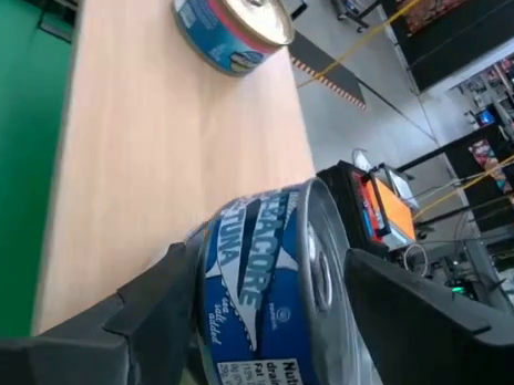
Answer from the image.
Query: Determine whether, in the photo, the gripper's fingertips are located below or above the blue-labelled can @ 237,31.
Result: Below
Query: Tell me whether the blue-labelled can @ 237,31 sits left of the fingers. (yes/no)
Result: Yes
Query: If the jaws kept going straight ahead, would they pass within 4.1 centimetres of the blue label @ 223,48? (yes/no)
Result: No
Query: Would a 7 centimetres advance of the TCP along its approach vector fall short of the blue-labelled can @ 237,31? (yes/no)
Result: Yes
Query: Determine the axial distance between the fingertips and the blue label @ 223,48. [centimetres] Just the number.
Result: 18
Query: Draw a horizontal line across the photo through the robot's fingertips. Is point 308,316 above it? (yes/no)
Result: No
